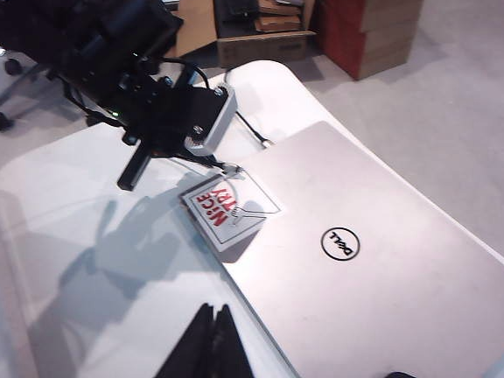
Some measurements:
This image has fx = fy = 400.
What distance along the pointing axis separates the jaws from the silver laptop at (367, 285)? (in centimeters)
approximately 20.9 centimeters
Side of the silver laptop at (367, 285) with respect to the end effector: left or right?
right
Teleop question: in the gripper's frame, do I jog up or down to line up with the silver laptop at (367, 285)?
down
